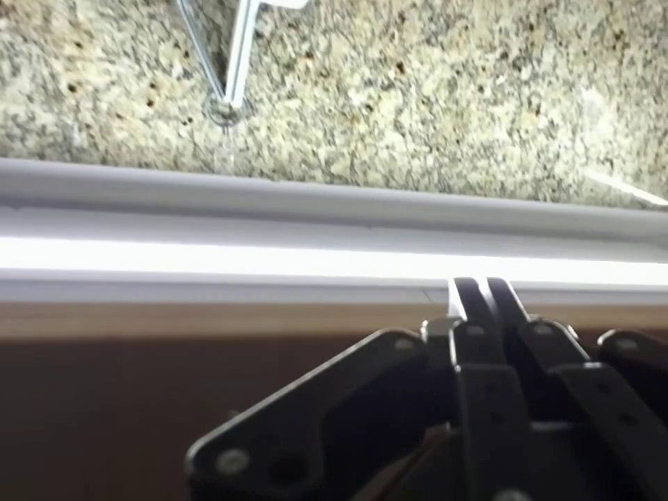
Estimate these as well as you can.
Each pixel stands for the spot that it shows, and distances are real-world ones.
Tell me how far it is between pixel (555, 331) and pixel (314, 227). -> 396 mm
I'd like to know which is nearer the camera: pixel (272, 33) or pixel (602, 454). -> pixel (602, 454)
How much is the distance from pixel (602, 454) to pixel (191, 256)? -> 378 mm
